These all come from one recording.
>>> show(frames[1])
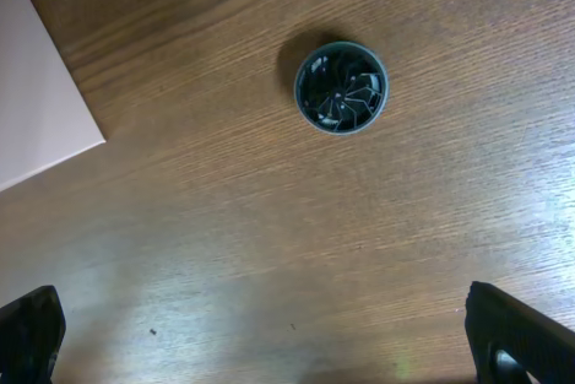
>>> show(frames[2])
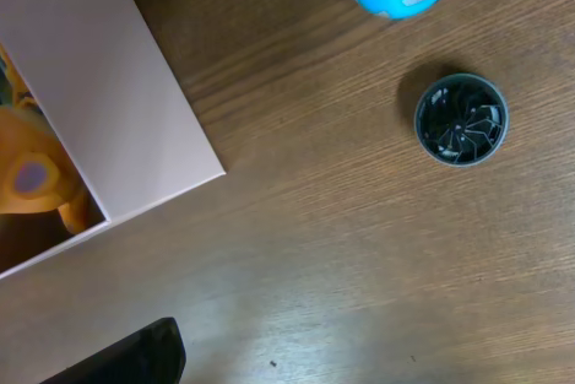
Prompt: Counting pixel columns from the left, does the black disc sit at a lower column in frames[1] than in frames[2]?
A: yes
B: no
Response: A

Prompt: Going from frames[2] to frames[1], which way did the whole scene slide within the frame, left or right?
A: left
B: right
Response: A

